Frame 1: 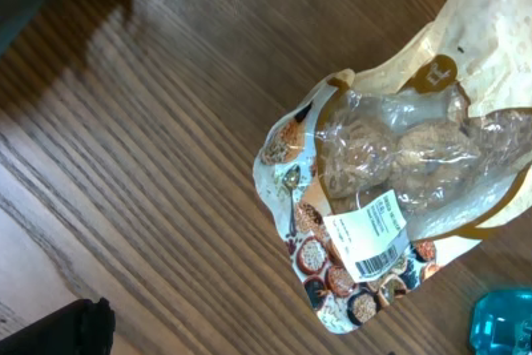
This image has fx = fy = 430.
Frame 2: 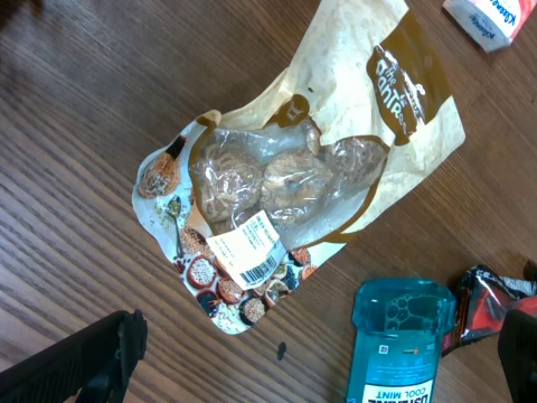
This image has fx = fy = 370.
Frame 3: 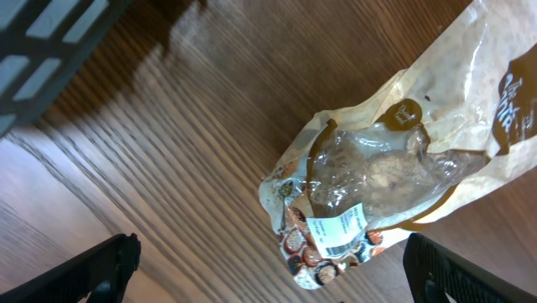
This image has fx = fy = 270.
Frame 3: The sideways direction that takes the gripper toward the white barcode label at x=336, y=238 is right.
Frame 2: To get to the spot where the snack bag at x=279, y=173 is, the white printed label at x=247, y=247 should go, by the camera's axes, 20 mm to the right, 44 mm up and 6 mm back.
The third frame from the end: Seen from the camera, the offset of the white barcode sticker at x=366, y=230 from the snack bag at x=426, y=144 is 28 mm to the left, 43 mm down and 7 mm forward.
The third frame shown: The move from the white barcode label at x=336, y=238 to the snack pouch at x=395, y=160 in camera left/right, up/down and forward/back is 32 mm to the right, 54 mm up and 18 mm back.
